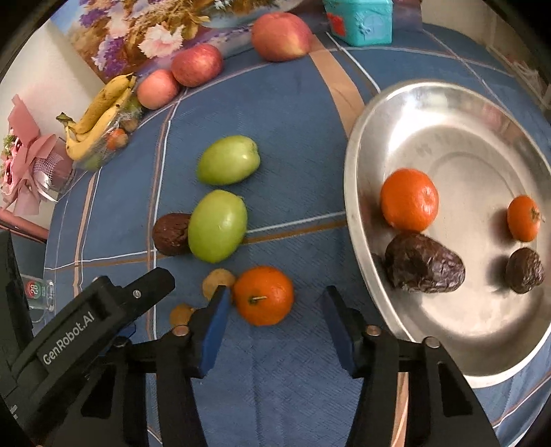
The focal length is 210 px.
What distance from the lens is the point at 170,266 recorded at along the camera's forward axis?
0.168 m

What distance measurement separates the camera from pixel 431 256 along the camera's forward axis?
82 millimetres

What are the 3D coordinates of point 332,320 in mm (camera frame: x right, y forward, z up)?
(27, 89, -39)

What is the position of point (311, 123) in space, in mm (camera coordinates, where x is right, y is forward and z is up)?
(31, 154, 93)

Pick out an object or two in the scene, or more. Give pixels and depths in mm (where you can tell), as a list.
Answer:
- teal box [362, 20]
- orange [263, 295]: 110 mm
- metal plate [351, 192]: 104 mm

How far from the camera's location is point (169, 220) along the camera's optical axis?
0.148 meters

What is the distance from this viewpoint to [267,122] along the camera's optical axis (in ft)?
0.554

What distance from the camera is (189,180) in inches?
7.26

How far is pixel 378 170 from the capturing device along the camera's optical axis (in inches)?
4.83

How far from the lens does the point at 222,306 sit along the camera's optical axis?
9.5 centimetres

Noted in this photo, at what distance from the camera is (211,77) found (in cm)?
22.7

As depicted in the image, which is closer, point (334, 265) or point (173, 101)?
point (334, 265)

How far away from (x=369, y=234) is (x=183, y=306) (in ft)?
0.436

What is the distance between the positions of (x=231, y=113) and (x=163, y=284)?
173 mm

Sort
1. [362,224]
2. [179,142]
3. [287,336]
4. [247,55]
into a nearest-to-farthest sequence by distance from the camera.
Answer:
[362,224], [287,336], [179,142], [247,55]

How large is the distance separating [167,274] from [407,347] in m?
0.138

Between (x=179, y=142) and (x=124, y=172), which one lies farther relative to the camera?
(x=124, y=172)

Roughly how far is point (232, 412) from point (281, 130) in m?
0.234
